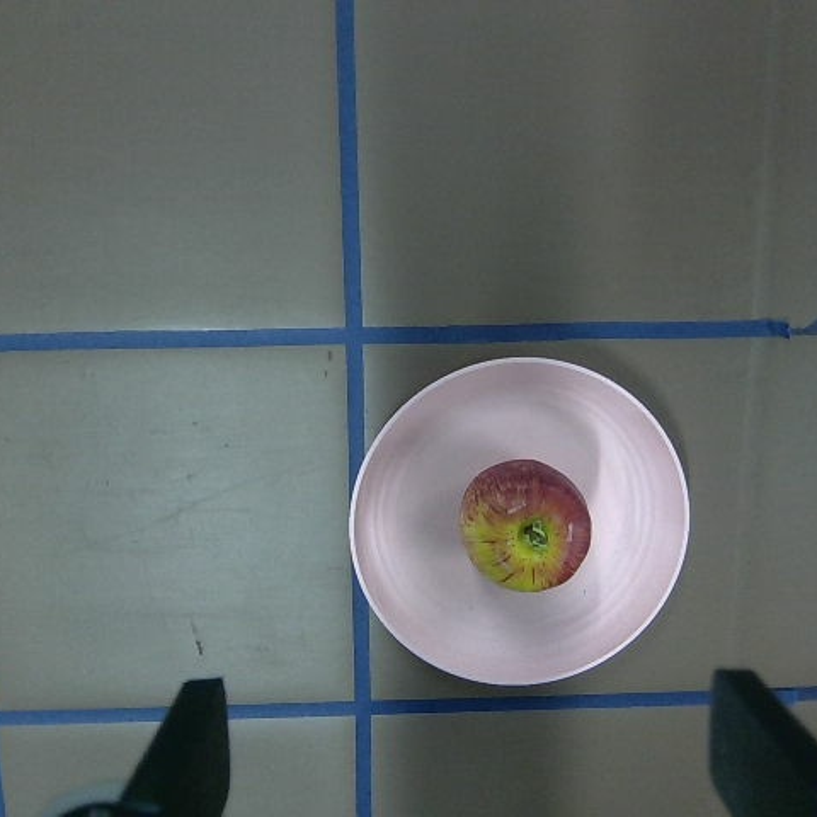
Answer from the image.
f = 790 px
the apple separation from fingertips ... 0.26 meters
